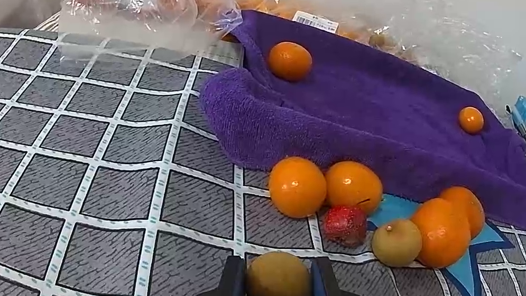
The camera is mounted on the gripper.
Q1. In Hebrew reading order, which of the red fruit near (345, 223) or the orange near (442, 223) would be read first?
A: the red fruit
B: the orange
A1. B

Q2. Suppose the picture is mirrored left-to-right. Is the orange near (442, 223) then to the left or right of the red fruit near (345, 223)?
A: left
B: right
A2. A

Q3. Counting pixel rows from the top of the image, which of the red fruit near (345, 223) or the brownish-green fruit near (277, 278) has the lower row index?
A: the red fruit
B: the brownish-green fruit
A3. A

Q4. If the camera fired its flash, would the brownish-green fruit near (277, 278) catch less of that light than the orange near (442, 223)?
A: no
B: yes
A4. A

